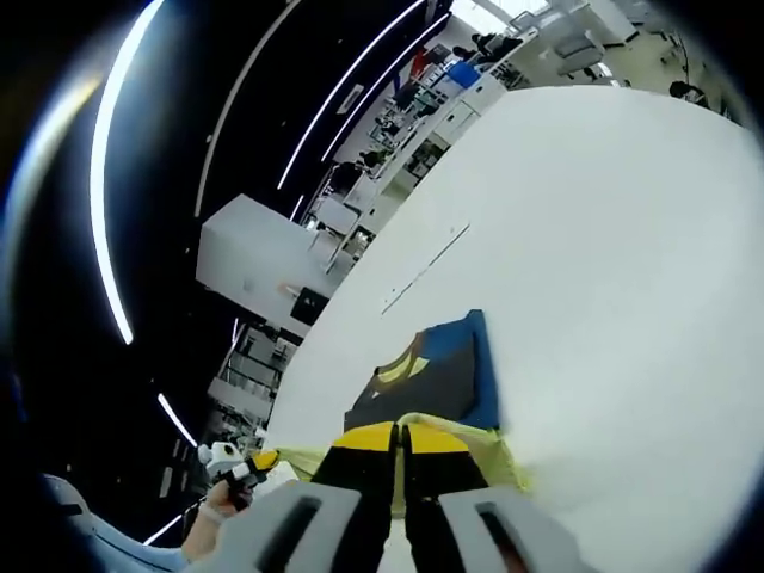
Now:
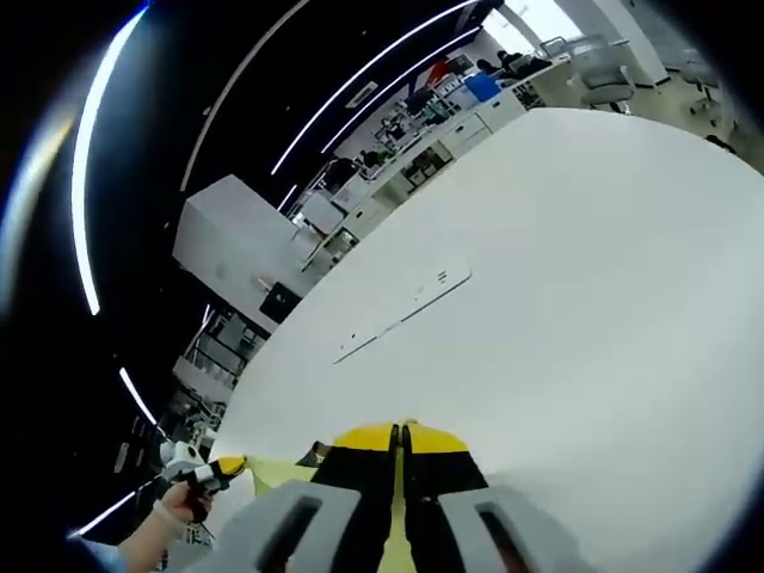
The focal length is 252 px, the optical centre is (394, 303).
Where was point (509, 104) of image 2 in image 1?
[491, 87]
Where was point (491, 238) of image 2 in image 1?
[481, 197]
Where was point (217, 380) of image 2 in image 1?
[254, 394]
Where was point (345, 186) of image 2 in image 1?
[354, 188]
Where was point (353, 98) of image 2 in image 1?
[343, 103]
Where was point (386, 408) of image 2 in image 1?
[428, 317]
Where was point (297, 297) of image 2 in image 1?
[325, 299]
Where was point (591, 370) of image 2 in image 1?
[544, 245]
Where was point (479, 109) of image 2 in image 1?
[464, 96]
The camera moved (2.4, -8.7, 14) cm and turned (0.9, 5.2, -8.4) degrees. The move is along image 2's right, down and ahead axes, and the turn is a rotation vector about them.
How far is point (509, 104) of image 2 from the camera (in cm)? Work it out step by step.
In image 1: (491, 87)
Lens distortion: too large to triangulate
Depth ≈ 139.0 cm
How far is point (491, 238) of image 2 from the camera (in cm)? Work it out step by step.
In image 1: (481, 197)
Lens distortion: too large to triangulate
Depth ≈ 32.0 cm
